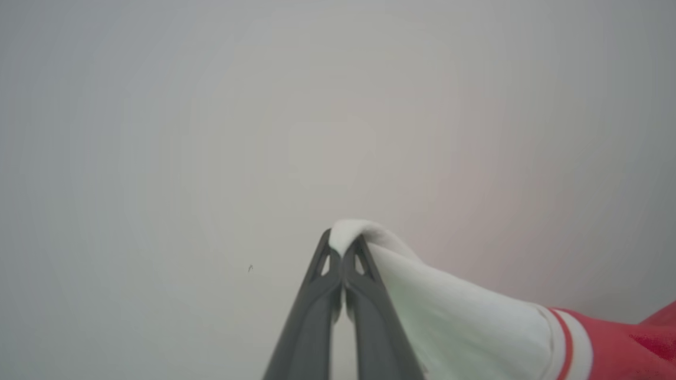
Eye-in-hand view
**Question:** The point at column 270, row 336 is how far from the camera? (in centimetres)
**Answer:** The camera is separated from the point at column 270, row 336 by 33.9 centimetres.

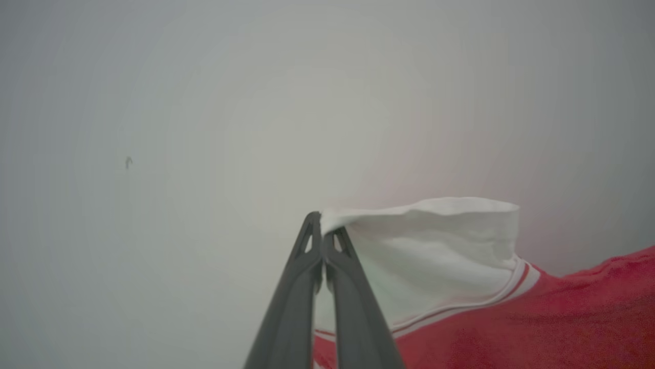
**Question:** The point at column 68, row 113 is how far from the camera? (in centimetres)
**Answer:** The camera is separated from the point at column 68, row 113 by 20.8 centimetres.

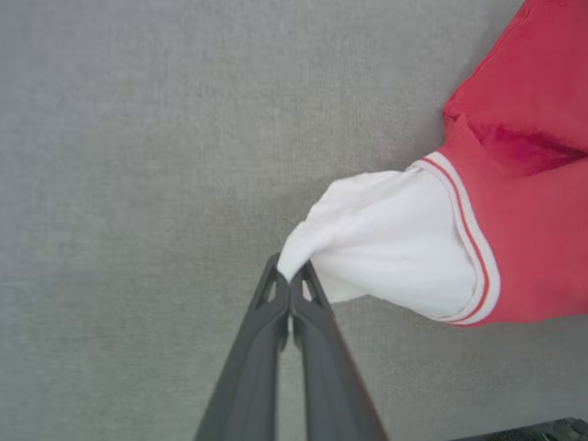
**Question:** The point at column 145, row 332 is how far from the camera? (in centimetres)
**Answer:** The camera is separated from the point at column 145, row 332 by 18.1 centimetres.

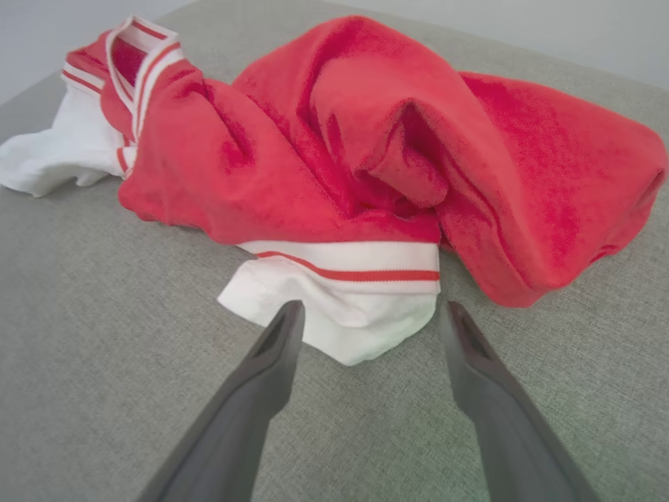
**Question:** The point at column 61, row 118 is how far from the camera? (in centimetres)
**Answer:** The camera is separated from the point at column 61, row 118 by 26.9 centimetres.

